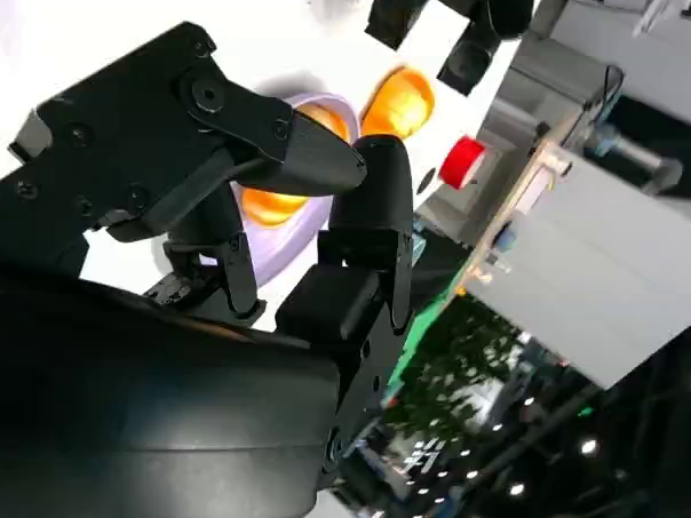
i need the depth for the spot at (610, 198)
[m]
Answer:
2.035 m
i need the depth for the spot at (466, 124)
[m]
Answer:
0.802 m
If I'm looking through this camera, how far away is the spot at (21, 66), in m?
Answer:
0.197 m
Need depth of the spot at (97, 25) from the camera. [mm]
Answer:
211 mm
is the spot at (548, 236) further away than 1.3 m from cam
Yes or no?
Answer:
Yes
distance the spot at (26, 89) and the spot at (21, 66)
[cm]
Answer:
1.0 cm
